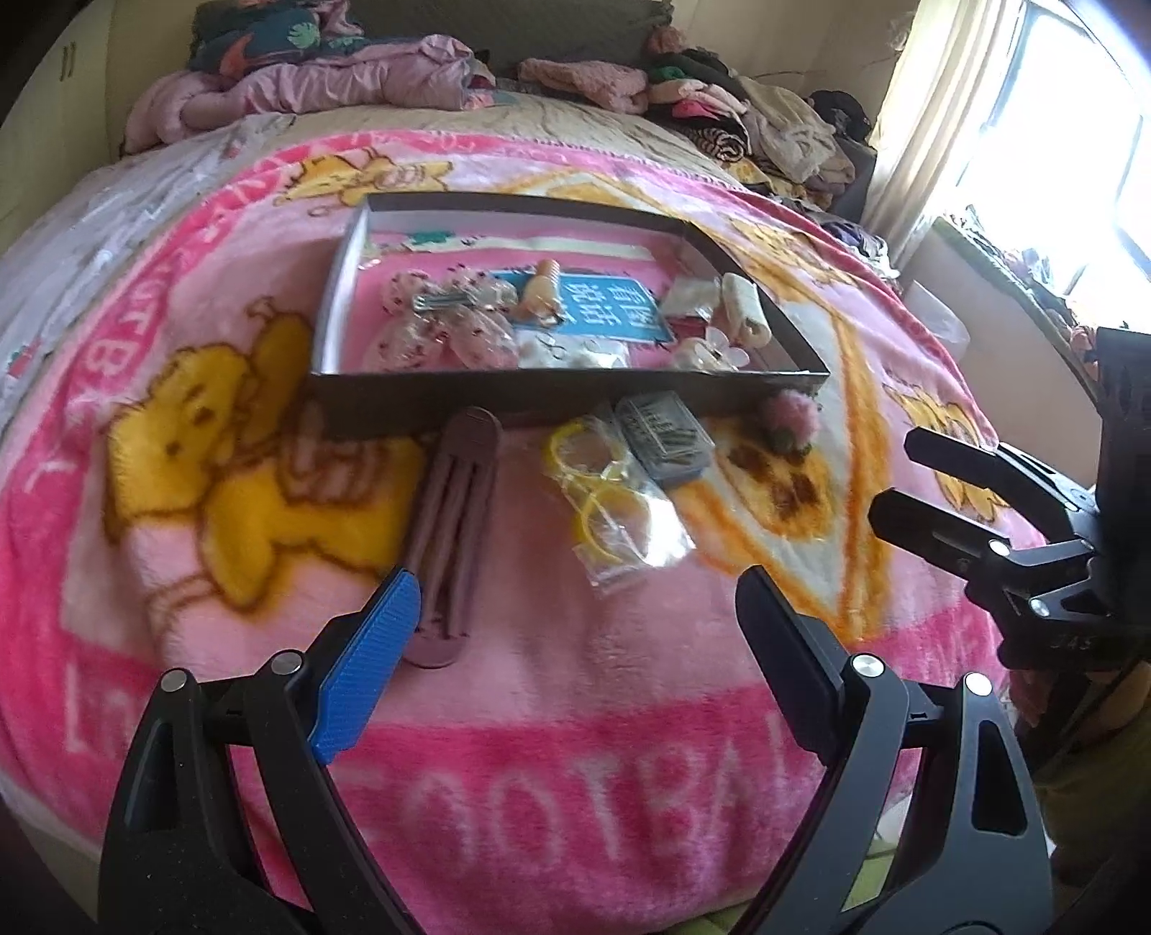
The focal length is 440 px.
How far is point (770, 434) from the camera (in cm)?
25.2
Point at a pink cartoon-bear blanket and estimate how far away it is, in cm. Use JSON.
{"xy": [605, 767], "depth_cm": 13.5}
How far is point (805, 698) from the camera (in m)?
0.069
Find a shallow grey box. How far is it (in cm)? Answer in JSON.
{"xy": [414, 400], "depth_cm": 17.9}
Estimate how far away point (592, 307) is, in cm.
29.1
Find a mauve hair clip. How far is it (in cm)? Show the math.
Pixel: (441, 557)
Edges: (412, 531), (480, 542)
Size in the image = sqrt((480 - 412)**2 + (542 - 531)**2) = 69 px
Actual size ~ 2.7 cm
Distance from the camera = focal length * actual size / size in the image = 440 * 2.7 / 69 = 17.2 cm
